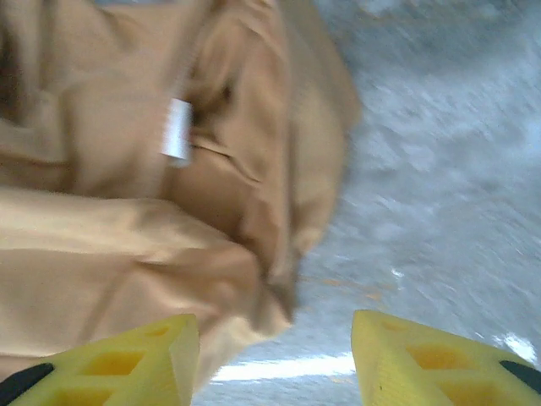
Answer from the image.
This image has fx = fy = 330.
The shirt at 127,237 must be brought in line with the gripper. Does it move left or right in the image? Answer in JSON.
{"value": "right"}
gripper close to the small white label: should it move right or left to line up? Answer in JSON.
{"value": "left"}
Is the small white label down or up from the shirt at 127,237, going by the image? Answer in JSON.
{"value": "up"}
